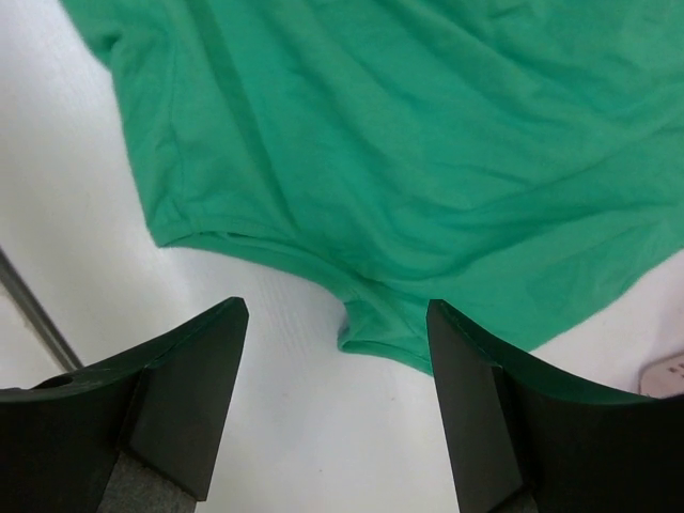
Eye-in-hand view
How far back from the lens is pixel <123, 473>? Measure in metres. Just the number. 0.071
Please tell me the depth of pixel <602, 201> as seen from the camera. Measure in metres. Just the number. 0.301
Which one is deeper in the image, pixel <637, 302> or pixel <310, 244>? pixel <637, 302>
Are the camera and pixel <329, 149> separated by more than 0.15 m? Yep.
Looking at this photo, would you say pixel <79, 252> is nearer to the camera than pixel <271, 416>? Yep.
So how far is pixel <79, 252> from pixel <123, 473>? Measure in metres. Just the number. 0.232
